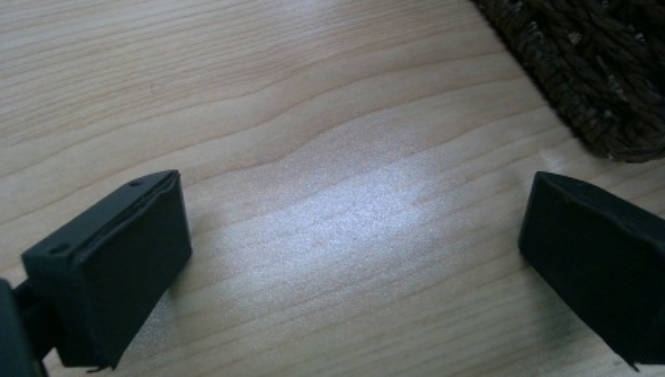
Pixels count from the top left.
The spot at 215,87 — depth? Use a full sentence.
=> The z-distance from the camera to the spot at 215,87 is 0.119m.
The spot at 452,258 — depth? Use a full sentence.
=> The z-distance from the camera to the spot at 452,258 is 0.097m.
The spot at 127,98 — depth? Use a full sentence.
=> The z-distance from the camera to the spot at 127,98 is 0.116m.
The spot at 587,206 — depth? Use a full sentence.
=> The z-distance from the camera to the spot at 587,206 is 0.067m.
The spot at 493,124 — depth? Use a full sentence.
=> The z-distance from the camera to the spot at 493,124 is 0.114m.
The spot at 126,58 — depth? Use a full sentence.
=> The z-distance from the camera to the spot at 126,58 is 0.123m.
